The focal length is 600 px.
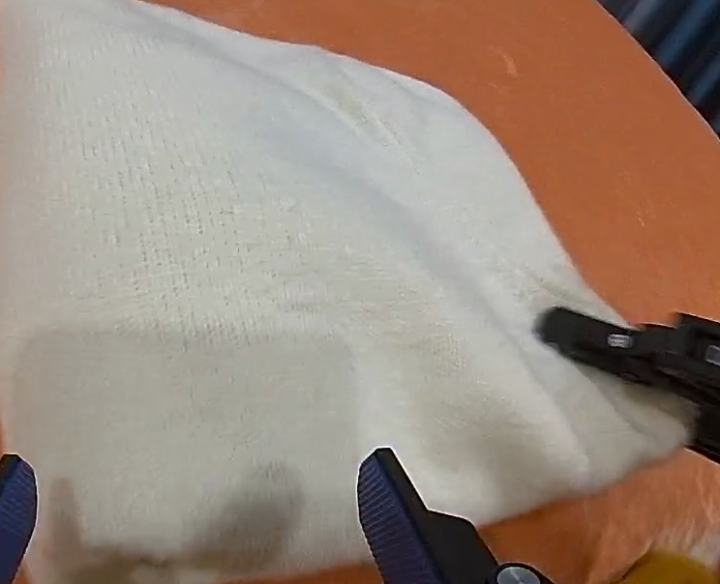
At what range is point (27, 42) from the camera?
21.4cm

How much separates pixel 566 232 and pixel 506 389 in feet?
0.860

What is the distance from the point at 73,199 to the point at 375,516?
135mm

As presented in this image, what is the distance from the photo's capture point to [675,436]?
23.0cm

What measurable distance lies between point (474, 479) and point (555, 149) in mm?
393

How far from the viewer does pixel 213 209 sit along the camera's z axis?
188 millimetres

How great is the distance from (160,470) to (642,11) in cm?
179.3

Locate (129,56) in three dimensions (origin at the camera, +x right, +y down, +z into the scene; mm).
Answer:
(-89, -97, 217)

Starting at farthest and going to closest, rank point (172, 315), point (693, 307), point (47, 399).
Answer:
point (693, 307) → point (172, 315) → point (47, 399)

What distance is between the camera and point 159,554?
5.65 inches

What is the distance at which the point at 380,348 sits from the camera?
195mm

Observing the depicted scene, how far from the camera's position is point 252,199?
0.644 ft

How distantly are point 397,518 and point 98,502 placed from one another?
8.5 centimetres

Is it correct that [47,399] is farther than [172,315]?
No

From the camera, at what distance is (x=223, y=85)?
0.230 metres

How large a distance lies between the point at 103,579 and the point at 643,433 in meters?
0.212

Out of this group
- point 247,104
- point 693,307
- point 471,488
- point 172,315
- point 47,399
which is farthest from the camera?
point 693,307

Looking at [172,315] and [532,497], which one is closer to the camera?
[172,315]

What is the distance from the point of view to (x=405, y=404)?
194 millimetres

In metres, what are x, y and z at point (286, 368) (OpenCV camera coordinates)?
(-0.021, 0.023, 0.176)

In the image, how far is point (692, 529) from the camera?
13.54 inches

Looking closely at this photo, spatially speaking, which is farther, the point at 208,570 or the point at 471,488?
the point at 471,488

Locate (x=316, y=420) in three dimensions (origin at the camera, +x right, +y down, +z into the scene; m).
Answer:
(-0.012, 0.038, 0.175)
